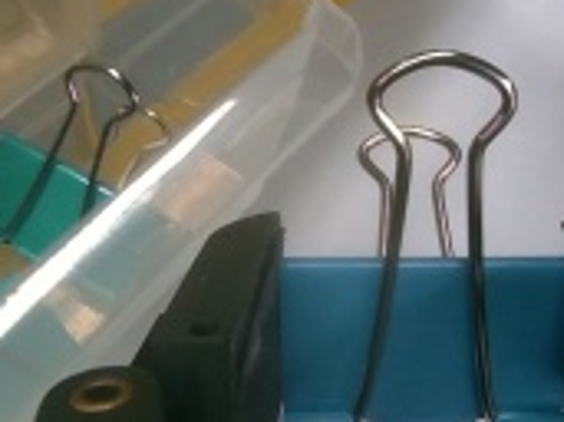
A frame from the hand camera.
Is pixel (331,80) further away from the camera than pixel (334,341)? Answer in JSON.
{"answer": true}

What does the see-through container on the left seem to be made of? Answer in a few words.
Clear plastic

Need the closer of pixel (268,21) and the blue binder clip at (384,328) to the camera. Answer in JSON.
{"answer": "blue binder clip at (384,328)"}

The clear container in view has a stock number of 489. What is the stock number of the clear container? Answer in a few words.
Stock number 489

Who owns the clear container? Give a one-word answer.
Unknown

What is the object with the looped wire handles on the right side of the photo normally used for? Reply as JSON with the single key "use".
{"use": "holding sheets of paper together"}

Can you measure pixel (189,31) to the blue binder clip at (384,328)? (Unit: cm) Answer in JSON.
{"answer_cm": 11.9}

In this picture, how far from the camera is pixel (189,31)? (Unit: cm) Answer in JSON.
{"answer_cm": 18.3}

